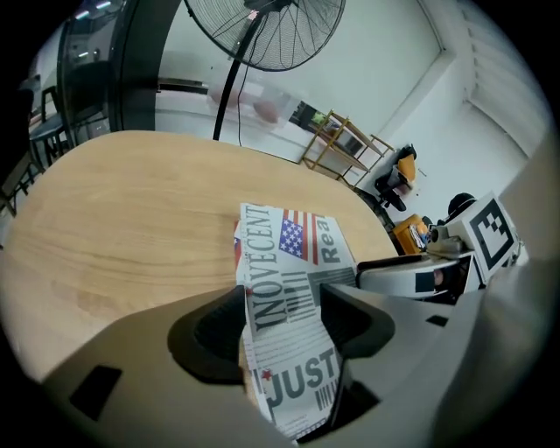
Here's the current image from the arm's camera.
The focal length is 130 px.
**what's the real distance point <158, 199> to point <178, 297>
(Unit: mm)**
123

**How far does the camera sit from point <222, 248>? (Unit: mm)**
144

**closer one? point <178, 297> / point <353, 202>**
point <178, 297>

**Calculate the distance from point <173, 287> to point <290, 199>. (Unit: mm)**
216

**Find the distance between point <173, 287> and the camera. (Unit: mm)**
99

